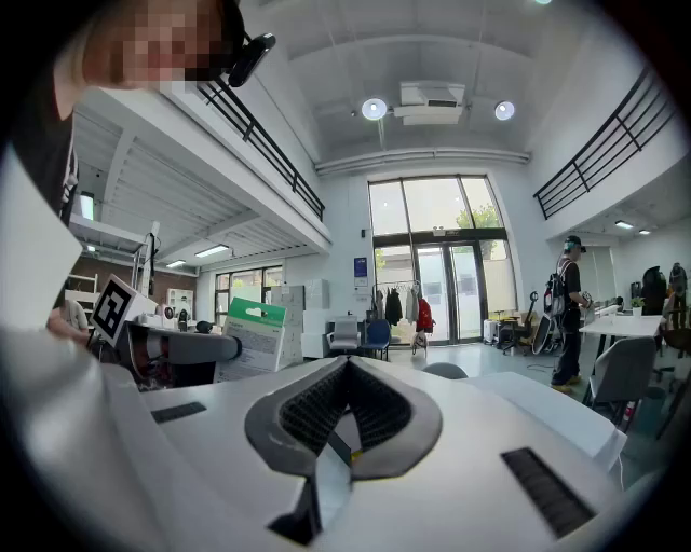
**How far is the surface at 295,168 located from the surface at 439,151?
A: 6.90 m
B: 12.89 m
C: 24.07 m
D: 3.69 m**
D

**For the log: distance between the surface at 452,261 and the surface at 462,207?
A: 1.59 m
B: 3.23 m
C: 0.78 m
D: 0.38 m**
A

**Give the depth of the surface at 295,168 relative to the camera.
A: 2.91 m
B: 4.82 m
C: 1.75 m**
A

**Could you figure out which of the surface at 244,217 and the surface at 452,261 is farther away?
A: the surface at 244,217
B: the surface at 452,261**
B

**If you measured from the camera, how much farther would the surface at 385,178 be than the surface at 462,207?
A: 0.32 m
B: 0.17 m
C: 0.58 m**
C

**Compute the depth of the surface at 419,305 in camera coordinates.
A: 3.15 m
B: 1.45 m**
A

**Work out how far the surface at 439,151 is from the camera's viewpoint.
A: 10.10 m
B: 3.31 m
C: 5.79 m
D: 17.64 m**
B

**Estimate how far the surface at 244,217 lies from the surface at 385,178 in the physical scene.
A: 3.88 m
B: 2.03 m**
A

